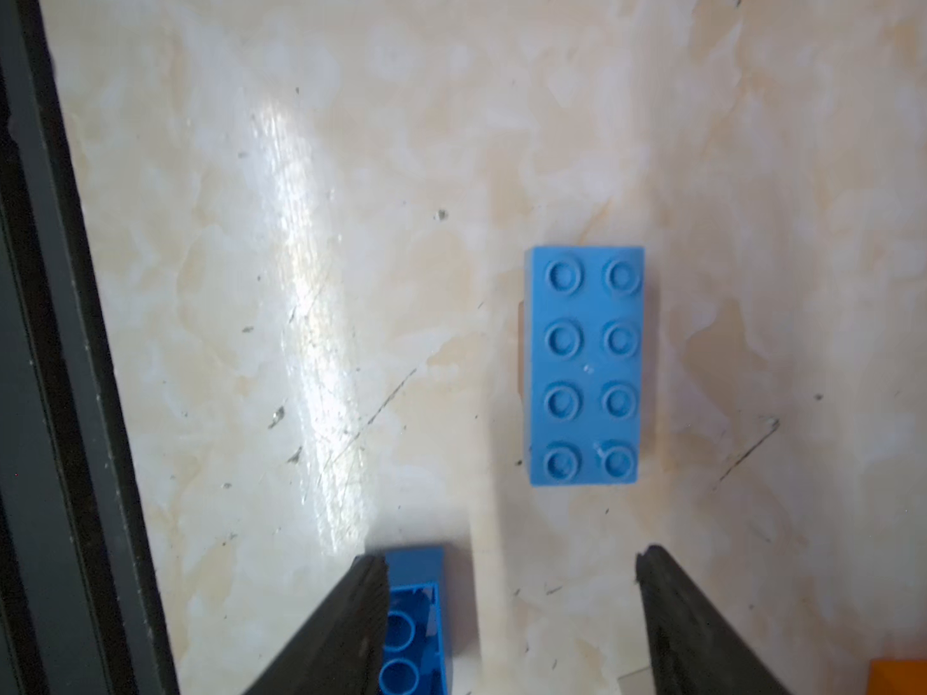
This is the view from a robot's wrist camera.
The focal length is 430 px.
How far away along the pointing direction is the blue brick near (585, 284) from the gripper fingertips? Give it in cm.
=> 4.9 cm
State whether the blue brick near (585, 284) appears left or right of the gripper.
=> Right
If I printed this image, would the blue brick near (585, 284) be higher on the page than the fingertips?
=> Yes
